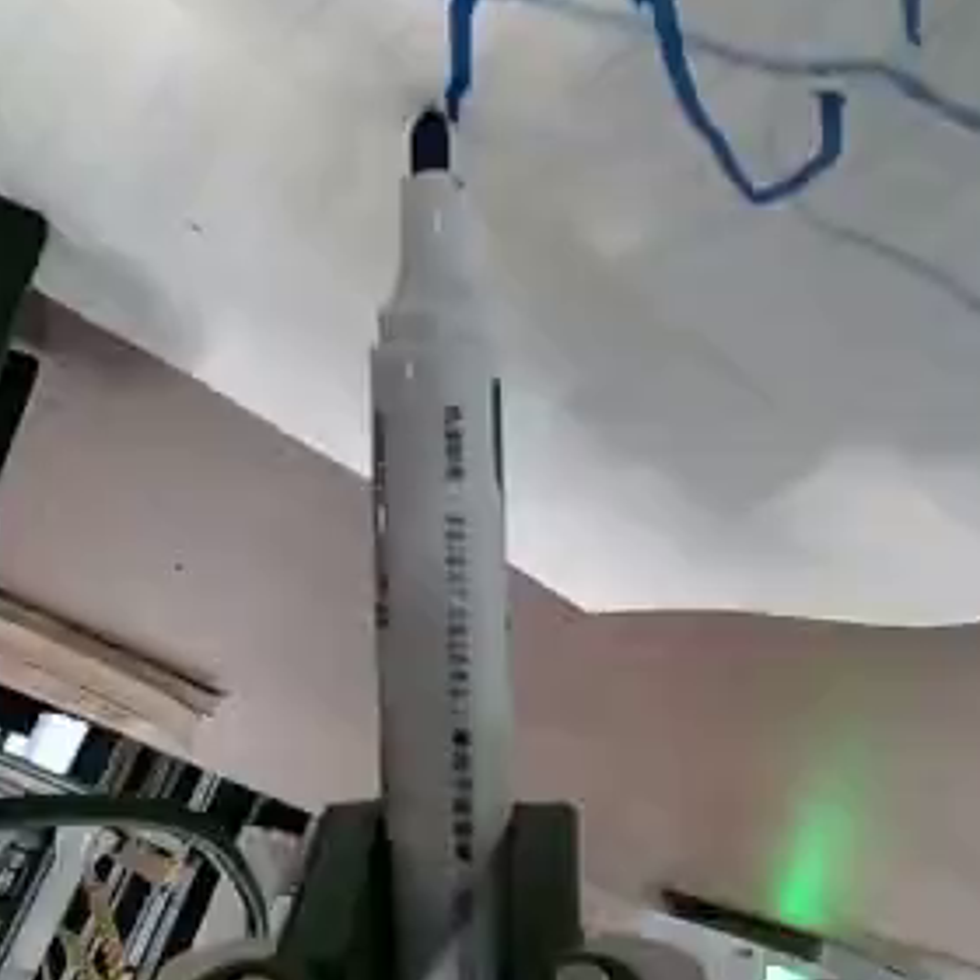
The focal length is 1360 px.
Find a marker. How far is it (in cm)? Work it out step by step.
Pixel: (439, 449)
Opposite edges: (380, 666), (506, 663)
Apparent size = √((506 − 380)² + (666 − 663)²) = 126 px
Physical size ≈ 1.3 cm
Distance = focal length × physical size / apparent size = 1360 × 1.3 / 126 = 14.0 cm
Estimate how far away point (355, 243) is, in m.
0.196
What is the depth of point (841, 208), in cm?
14.5
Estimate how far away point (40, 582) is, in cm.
66.3
